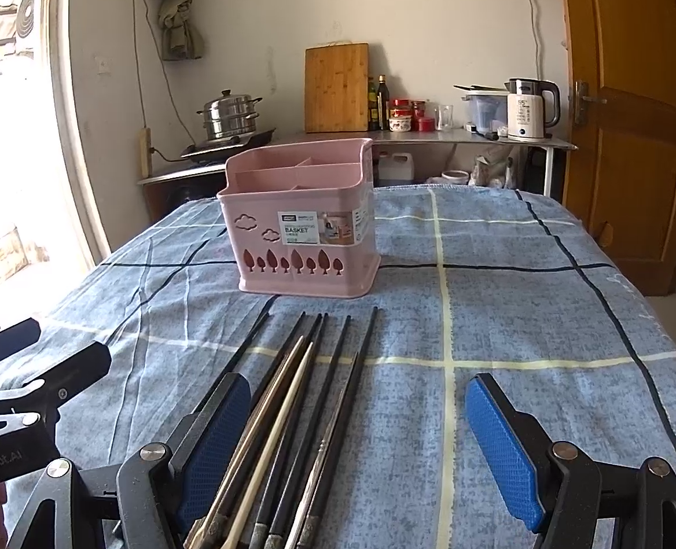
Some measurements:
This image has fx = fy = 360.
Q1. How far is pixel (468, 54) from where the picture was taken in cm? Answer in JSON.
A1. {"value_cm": 133}

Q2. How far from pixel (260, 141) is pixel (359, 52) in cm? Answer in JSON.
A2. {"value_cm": 61}

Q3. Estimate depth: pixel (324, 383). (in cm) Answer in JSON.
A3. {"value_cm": 24}

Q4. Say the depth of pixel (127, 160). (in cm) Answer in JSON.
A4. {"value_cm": 134}

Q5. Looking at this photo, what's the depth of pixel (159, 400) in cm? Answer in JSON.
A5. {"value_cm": 24}

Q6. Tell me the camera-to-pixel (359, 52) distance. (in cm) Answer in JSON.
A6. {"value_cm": 141}

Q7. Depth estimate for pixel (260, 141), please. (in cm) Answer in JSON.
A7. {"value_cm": 148}

